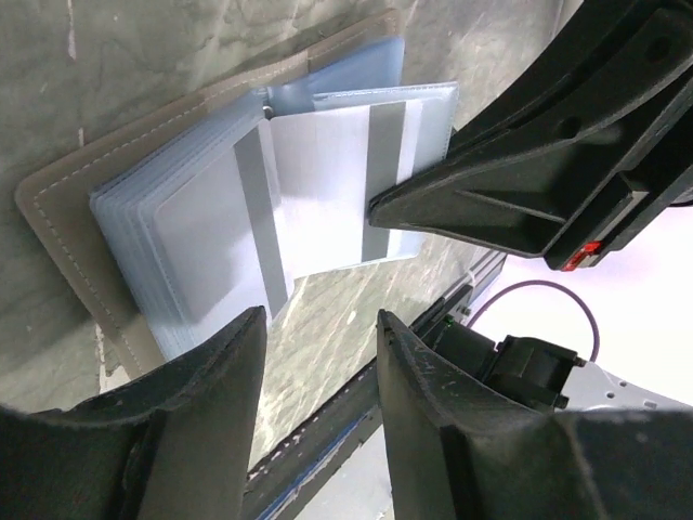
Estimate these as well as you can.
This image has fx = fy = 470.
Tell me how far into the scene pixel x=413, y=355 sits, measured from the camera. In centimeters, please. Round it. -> 10 centimetres
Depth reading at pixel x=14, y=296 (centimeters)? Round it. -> 12 centimetres
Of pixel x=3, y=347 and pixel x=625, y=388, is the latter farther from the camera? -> yes
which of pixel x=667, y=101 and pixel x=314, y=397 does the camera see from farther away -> pixel x=314, y=397
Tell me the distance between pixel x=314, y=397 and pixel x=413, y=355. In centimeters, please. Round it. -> 23 centimetres
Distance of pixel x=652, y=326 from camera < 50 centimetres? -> no
